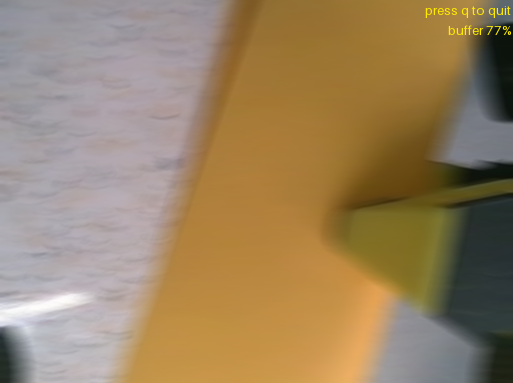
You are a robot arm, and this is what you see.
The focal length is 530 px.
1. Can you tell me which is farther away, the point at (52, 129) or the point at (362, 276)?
point at (362, 276)
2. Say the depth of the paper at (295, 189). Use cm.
18.5
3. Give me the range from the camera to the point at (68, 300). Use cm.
16.0
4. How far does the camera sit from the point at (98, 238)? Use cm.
16.2
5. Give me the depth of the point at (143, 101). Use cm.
16.1
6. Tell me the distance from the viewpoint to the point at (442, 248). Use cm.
16.4
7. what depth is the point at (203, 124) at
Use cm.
18.1
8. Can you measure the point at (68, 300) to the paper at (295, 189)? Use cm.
8.2
